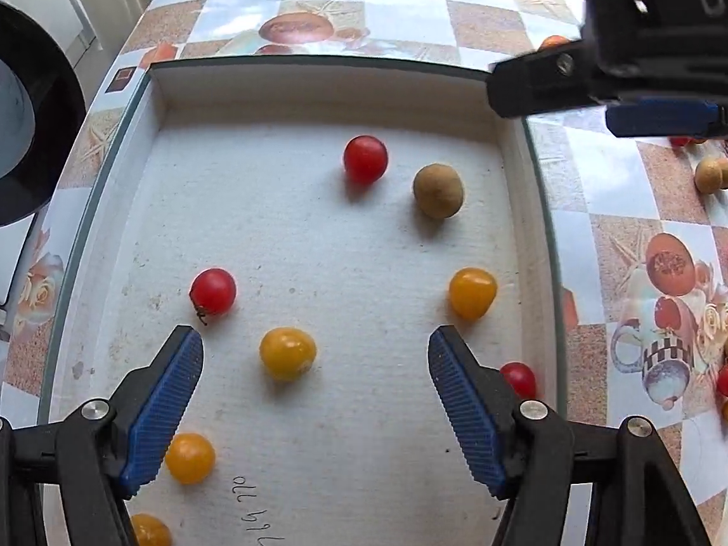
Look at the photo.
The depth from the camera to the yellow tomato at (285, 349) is 5.7 inches.
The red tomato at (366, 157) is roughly 0.8 inches across.
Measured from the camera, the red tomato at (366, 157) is 7.1 inches away.
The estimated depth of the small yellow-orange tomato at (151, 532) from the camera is 4.5 inches.
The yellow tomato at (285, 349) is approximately 0.9 inches in width.
